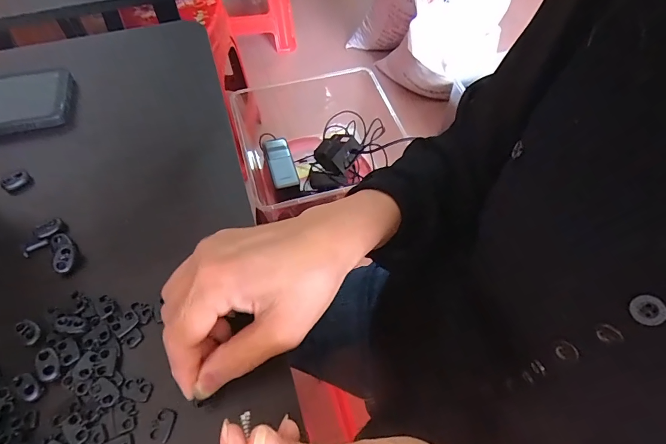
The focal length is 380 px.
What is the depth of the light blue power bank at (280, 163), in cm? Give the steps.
Edge pixels: (272, 138), (288, 187)
Physical span ≈ 11.0 cm
Span in the image = √((288 − 272)² + (187 − 138)²) = 52 px
Depth = focal length × physical span ÷ span in the image = 380 × 11.0 ÷ 52 = 80.4 cm
